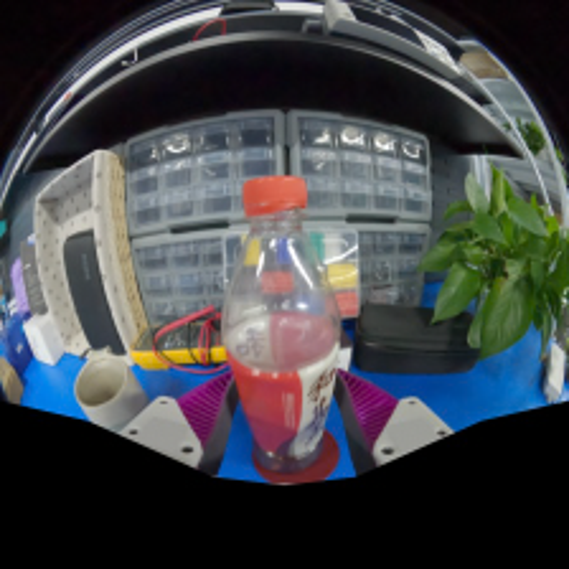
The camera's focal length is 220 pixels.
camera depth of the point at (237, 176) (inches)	12
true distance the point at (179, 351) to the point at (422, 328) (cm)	34
